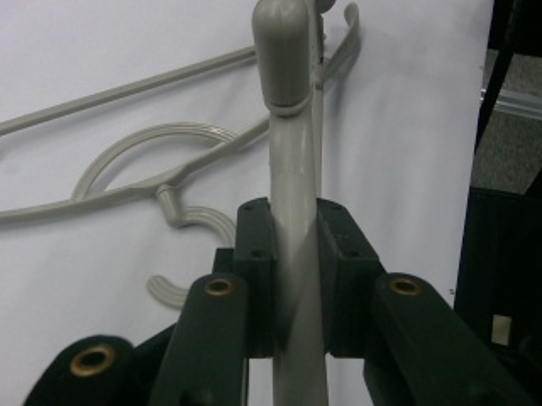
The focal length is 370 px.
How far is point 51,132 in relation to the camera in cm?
28.5

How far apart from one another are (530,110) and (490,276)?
1.080 m

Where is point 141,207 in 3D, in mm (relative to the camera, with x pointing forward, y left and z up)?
(249, 89, -3)

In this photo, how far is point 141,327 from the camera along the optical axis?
0.209 m

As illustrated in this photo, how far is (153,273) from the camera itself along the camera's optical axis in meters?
0.225

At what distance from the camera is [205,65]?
30.7 cm

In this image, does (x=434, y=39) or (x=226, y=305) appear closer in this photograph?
(x=226, y=305)

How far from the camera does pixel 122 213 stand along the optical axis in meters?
0.246

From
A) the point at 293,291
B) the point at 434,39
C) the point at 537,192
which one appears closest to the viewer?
the point at 293,291

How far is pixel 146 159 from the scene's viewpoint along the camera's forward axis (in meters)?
0.269

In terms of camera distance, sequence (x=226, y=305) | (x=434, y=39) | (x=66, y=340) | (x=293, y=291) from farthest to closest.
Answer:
(x=434, y=39) > (x=66, y=340) > (x=293, y=291) > (x=226, y=305)

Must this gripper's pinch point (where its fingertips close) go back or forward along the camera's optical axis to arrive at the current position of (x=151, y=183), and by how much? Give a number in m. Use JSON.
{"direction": "forward", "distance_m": 0.134}

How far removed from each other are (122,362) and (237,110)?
25.7cm

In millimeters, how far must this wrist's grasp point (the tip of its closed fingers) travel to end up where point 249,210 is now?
16

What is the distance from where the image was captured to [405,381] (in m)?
0.061

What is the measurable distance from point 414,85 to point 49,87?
0.309 metres

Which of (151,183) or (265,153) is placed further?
(265,153)

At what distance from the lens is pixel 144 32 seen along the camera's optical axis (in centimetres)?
34.4

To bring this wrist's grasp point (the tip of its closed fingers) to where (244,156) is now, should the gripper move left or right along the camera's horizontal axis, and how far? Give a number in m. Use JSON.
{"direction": "left", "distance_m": 0.026}

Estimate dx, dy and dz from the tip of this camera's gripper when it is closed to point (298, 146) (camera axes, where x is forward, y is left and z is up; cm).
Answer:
(0.2, -0.3, 2.5)

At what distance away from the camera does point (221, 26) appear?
0.347 m

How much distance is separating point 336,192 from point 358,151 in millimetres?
40

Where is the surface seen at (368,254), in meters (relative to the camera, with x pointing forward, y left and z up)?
(0.079, -0.021, -0.011)

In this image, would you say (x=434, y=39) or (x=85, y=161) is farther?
(x=434, y=39)

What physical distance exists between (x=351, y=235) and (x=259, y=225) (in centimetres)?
2.2

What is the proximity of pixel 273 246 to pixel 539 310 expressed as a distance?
0.264 metres

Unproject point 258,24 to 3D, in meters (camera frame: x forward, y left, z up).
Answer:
(0.093, 0.003, 0.046)
